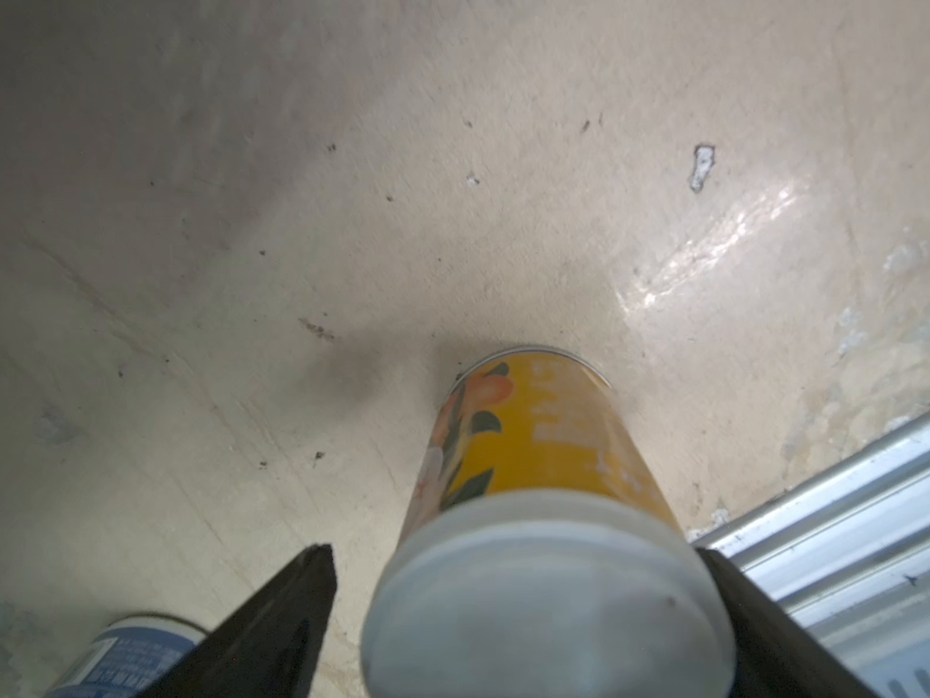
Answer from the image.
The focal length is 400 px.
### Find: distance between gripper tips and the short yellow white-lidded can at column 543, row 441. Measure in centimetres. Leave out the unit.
3.8

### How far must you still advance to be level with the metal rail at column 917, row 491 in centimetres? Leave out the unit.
3.9

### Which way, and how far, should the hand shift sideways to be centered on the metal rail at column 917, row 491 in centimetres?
right: 14.0

